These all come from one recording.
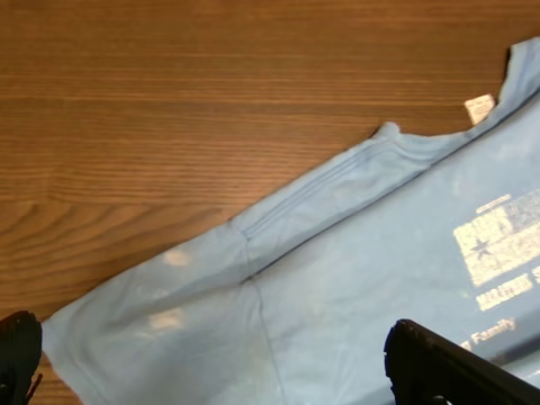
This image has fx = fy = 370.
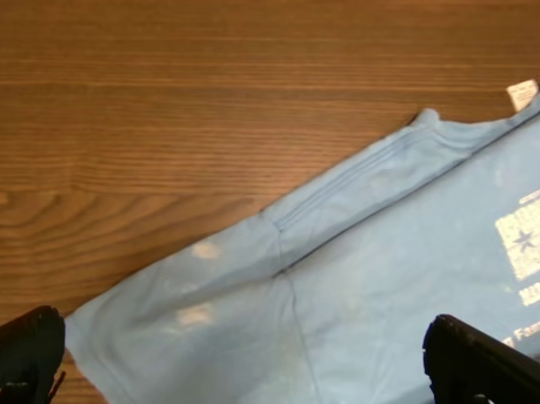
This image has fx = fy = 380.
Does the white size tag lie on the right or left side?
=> Right.
